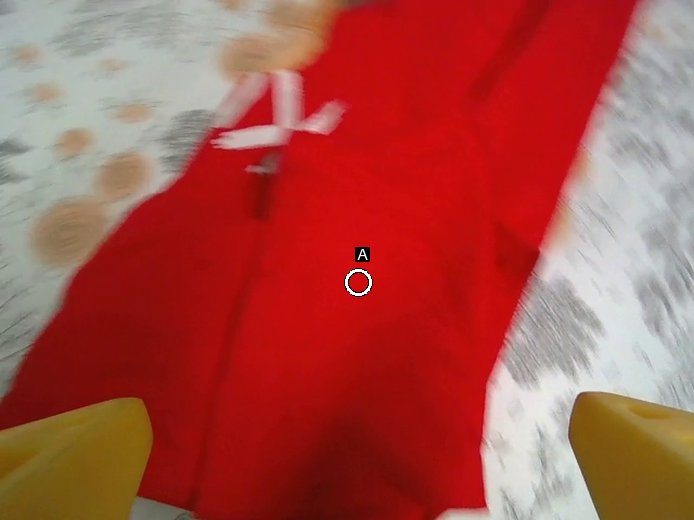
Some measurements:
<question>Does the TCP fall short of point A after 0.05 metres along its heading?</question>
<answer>yes</answer>
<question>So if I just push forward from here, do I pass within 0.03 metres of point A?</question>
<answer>yes</answer>
